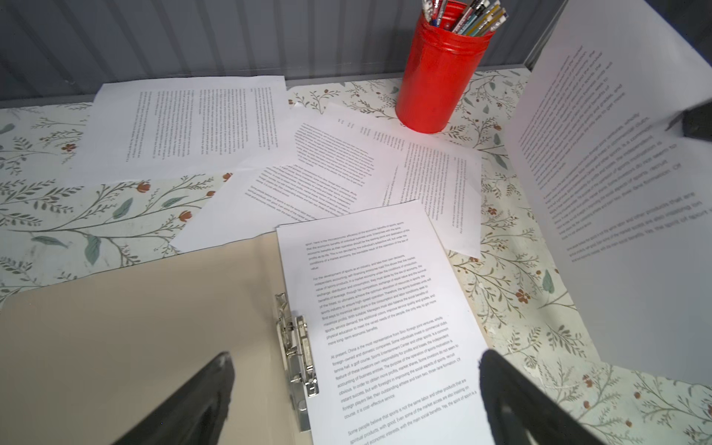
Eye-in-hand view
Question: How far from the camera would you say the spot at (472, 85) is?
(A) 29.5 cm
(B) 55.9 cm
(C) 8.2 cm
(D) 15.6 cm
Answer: (B)

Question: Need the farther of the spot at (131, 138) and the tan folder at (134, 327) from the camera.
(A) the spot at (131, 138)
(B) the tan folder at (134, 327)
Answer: (A)

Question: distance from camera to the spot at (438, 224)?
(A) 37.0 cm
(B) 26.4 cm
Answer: (A)

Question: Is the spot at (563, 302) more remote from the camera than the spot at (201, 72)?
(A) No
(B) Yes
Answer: (A)

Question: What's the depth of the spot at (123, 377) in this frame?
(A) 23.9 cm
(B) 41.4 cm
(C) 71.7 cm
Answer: (A)

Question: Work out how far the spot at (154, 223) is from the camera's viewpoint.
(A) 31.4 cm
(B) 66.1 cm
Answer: (A)

